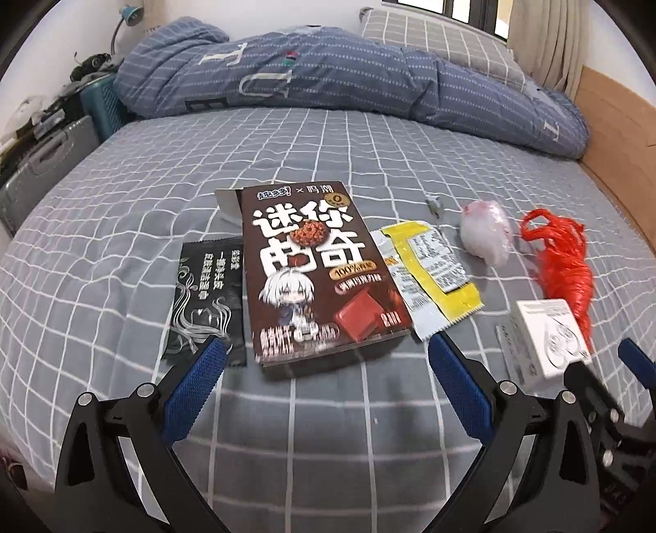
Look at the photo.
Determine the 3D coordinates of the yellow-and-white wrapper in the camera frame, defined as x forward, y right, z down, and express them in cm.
(20.2, 9.0, 0.8)

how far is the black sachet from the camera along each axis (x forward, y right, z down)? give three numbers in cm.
(17.5, -9.1, 2.2)

